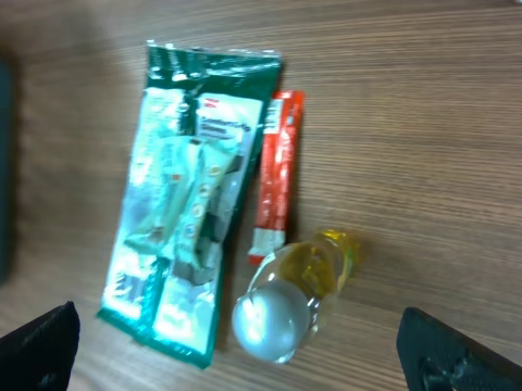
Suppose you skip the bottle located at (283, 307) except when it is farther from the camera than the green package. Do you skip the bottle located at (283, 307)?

yes

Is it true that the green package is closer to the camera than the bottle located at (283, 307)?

no

